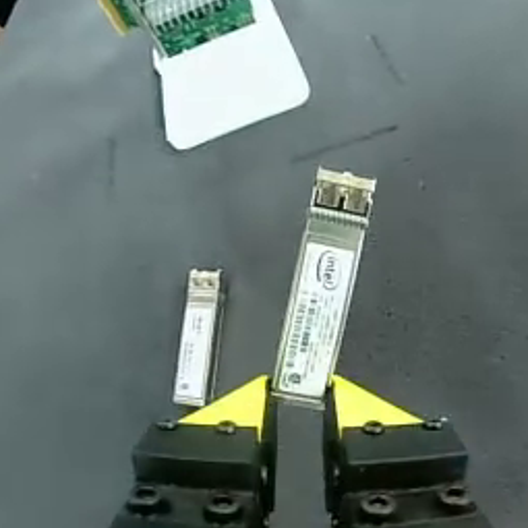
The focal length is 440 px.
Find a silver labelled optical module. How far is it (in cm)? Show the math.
Location: (344, 197)
Opposite edges: (297, 401), (347, 174)
Span in pixels = sqrt((347 - 297)**2 + (401 - 174)**2) = 232 px
True span ~ 5.6 cm
Distance from the camera = focal length * true span / span in pixels = 440 * 5.6 / 232 = 10.6 cm
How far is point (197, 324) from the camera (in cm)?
16.7
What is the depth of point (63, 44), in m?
0.32
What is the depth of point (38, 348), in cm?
18.9
